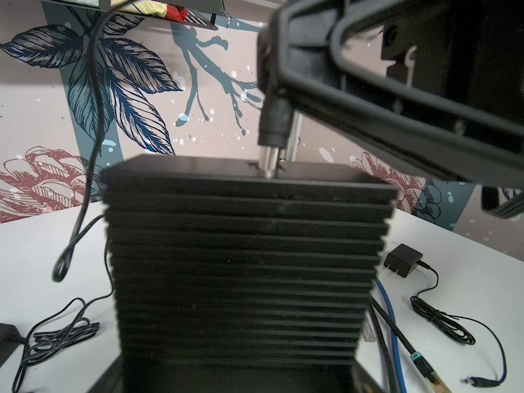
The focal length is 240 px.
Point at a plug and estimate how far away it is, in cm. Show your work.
Pixel: (402, 259)
Opposite edges: (395, 272), (409, 247)
Apparent size = √((409 − 395)² + (272 − 247)²) = 29 px
Physical size ≈ 4.9 cm
Distance from the camera = focal length × physical size ÷ apparent size = 240 × 4.9 ÷ 29 = 40.6 cm
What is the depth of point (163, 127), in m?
0.605
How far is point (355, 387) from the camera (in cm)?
6.6
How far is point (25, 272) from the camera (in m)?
0.340
